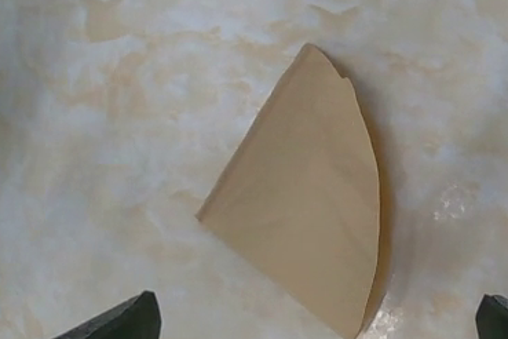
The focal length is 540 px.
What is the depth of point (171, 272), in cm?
31.6
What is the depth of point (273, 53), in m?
0.289
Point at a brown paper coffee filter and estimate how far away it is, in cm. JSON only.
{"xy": [293, 203], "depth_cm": 27.5}
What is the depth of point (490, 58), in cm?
25.4
